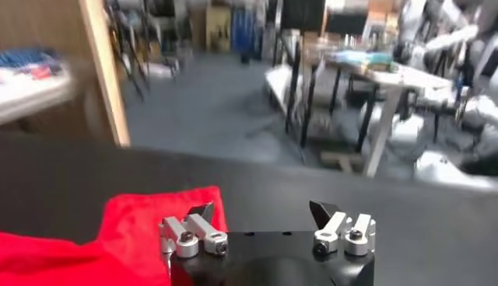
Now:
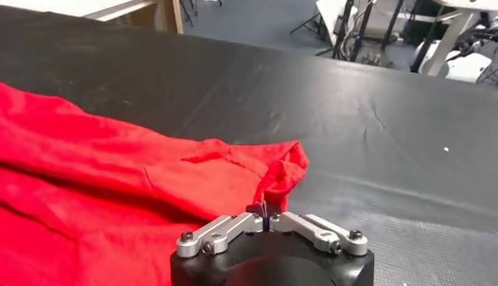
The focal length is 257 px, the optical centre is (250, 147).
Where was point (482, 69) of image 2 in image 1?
[419, 128]
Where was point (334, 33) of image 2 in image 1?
[284, 102]
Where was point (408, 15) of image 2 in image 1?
[347, 82]
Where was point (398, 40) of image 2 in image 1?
[343, 105]
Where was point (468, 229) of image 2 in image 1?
out of view
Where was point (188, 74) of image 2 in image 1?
[67, 225]
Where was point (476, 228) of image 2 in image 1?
out of view
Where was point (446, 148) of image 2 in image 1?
out of view
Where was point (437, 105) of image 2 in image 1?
[420, 236]
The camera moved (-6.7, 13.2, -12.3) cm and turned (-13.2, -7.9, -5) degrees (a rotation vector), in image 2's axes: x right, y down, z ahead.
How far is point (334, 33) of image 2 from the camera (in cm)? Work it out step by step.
Same point in image 1: (284, 102)
Lens distortion: small
With the camera's turn undone = (284, 102) rotated by (13.2, 7.9, 5) degrees = (332, 40)
Disparity in y = 40 − 33 = 7 px, too small to triangulate
Depth by eye ≈ 285.9 cm
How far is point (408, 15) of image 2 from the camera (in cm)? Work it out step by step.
Same point in image 1: (347, 82)
Lens distortion: small
With the camera's turn undone = (347, 82) rotated by (13.2, 7.9, 5) degrees = (411, 19)
Disparity in y = 19 − 15 = 4 px, too small to triangulate
Depth by eye ≈ 323.8 cm
